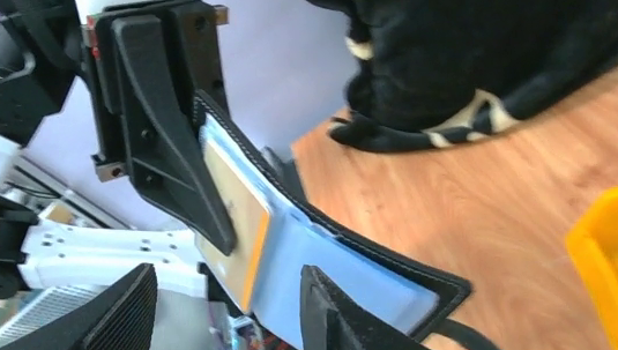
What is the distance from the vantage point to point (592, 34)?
1.725 feet

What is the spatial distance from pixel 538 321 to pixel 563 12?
294 mm

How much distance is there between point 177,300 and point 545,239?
0.504m

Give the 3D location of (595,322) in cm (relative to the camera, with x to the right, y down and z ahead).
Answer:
(23.6, 12.4, 43.3)

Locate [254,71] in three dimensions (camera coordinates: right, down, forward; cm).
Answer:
(-8.3, -15.4, 75.0)

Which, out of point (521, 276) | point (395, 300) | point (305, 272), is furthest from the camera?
point (521, 276)

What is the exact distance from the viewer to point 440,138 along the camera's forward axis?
0.624 m

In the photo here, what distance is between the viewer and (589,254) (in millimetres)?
426

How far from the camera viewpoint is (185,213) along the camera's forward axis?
0.865 feet

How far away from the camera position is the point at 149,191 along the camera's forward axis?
27.5 cm

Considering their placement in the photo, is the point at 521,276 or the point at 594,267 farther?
the point at 521,276

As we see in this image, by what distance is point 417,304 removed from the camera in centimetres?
20.4

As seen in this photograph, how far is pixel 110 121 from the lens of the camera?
0.871ft

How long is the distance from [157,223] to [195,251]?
39.1 cm

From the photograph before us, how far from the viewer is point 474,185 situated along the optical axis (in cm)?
57.8

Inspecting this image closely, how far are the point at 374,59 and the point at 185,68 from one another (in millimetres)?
403

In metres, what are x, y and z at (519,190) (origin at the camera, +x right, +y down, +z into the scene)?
(0.216, 0.017, 0.545)

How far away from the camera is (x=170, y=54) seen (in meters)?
0.251

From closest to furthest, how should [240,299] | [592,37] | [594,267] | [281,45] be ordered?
[240,299], [594,267], [592,37], [281,45]

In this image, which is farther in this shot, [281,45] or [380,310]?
[281,45]

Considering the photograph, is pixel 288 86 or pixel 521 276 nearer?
pixel 521 276

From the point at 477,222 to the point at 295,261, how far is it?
37.6 cm

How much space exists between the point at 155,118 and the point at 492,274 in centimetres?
38.8
